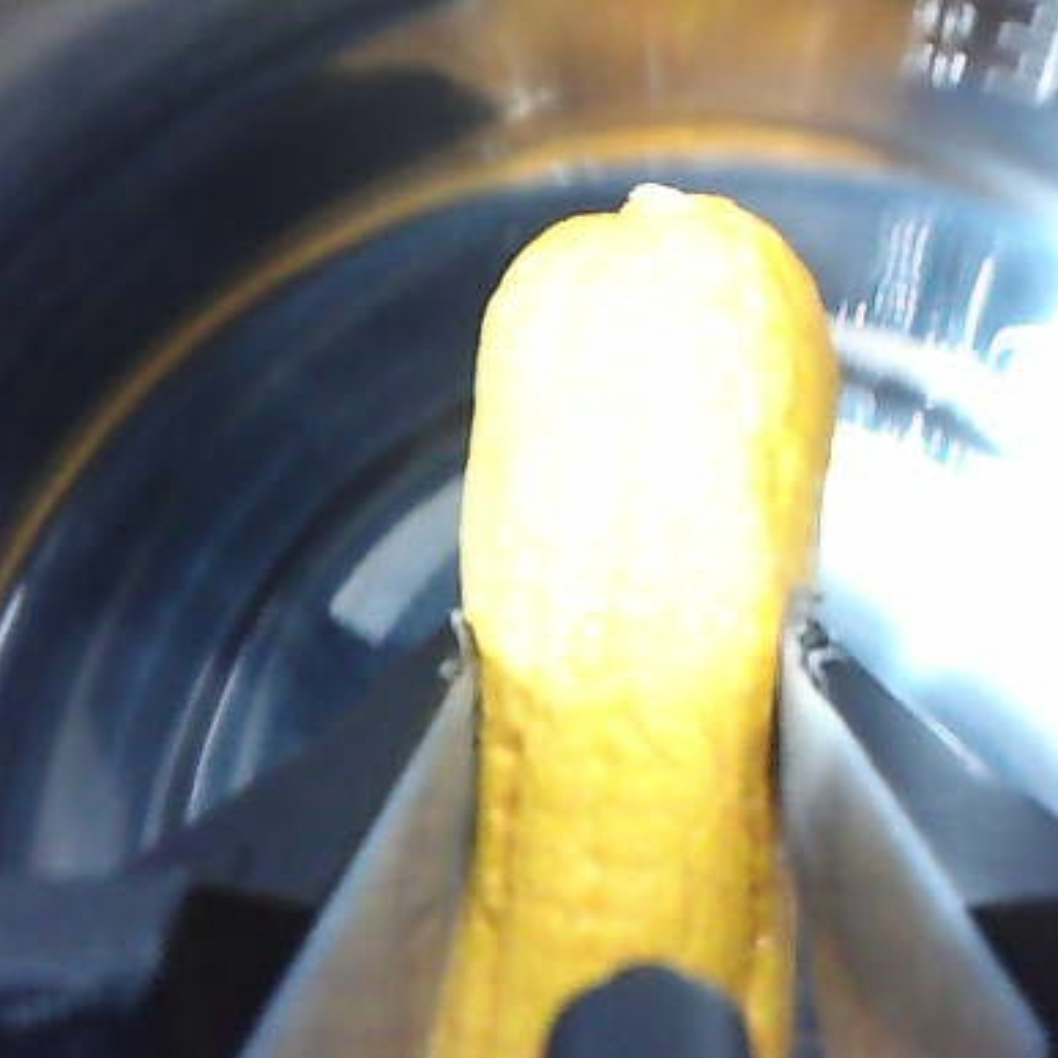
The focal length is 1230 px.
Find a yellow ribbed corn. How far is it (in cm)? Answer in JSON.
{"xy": [657, 373], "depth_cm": 12.3}
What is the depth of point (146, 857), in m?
0.083
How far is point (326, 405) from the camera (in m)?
0.175
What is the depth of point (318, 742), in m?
0.100
